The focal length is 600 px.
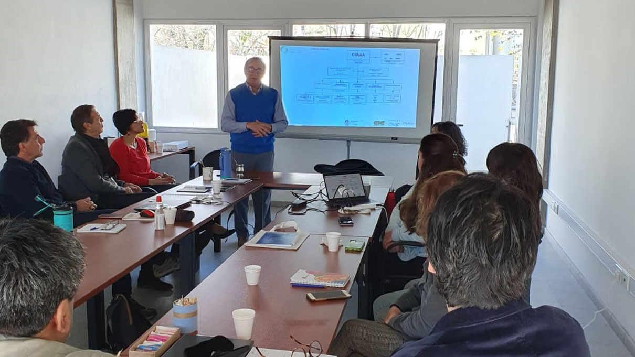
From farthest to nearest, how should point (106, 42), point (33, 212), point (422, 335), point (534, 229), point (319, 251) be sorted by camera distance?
point (106, 42)
point (33, 212)
point (319, 251)
point (422, 335)
point (534, 229)

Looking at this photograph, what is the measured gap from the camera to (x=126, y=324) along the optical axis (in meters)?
2.83

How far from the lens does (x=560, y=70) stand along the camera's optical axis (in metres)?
5.63

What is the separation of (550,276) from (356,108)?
2.88 meters

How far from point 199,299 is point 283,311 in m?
0.33

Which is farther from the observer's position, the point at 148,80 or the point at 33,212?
the point at 148,80

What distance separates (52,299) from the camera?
122 centimetres

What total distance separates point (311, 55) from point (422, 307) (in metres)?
4.91

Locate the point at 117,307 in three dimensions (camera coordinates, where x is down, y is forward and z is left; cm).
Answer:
(62, 285, 96)

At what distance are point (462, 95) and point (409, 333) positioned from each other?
4957 mm

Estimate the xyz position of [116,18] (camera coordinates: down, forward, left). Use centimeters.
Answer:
(-179, 666, 224)

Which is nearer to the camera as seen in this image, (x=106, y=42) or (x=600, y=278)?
(x=600, y=278)

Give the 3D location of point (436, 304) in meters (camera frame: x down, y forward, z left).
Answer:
(0.43, 2.03, -0.40)

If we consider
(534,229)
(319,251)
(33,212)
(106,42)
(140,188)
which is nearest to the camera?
(534,229)

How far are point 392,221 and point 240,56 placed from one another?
4.46 metres

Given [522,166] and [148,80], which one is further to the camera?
[148,80]

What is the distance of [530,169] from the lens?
113 inches

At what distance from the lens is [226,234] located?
5109 millimetres

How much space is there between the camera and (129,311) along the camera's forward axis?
9.42ft

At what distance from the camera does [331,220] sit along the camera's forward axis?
3488 mm

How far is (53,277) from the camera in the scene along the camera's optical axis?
4.02 feet

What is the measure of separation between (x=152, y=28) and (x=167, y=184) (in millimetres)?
2766

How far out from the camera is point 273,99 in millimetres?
5574
